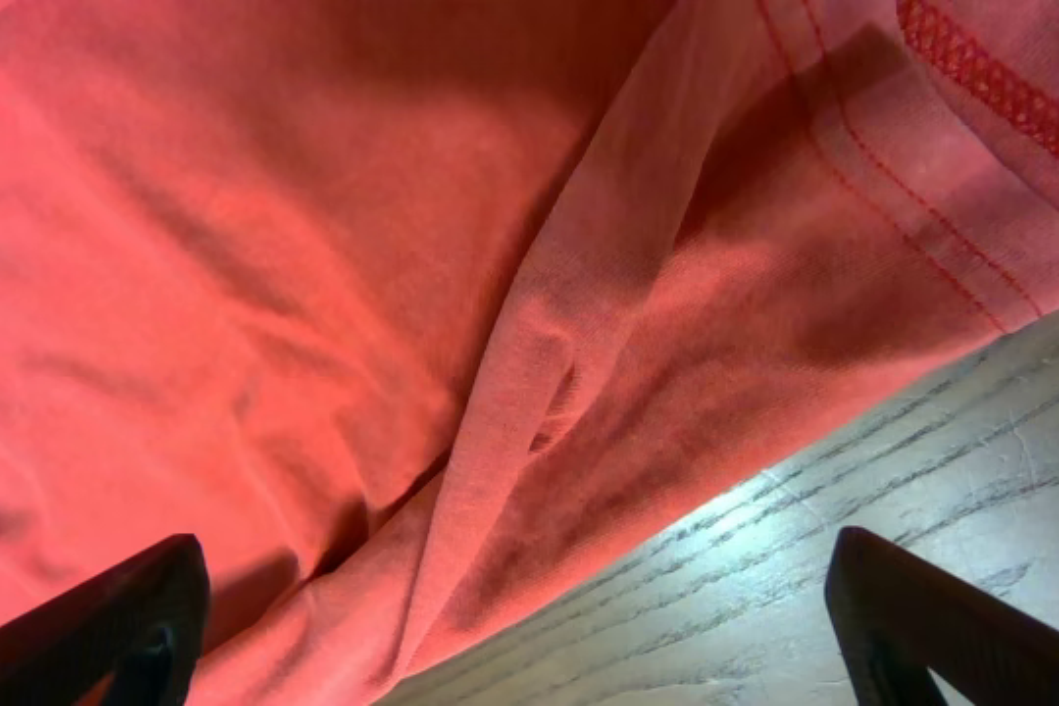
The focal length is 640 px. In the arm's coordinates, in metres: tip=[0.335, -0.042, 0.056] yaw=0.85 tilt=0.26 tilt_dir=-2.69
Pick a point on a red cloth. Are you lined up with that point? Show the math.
Red cloth: at (393, 281)
Spot straight below the gripper: (574, 416)
Offset right in the image ≈ -0.048 m
Offset up in the image ≈ 0.029 m
Image right, in the arm's axes = (cos(yaw), sin(yaw)) = (cos(0.85), sin(0.85)) = (0.660, 0.751)
Image up, in the arm's axes = (-sin(yaw), cos(yaw)) = (-0.751, 0.660)
Move = offset right × image right + offset up × image up = -0.048 × (0.660, 0.751) + 0.029 × (-0.751, 0.660) = (-0.053, -0.017) m
New position = tip + move = (0.335, -0.042) + (-0.053, -0.017) = (0.282, -0.059) m
Length of the move = √((-0.053)² + (-0.017)²) = 0.056 m
Lined up (within 0.02 m)? 0.056 ≥ 0.02, so no
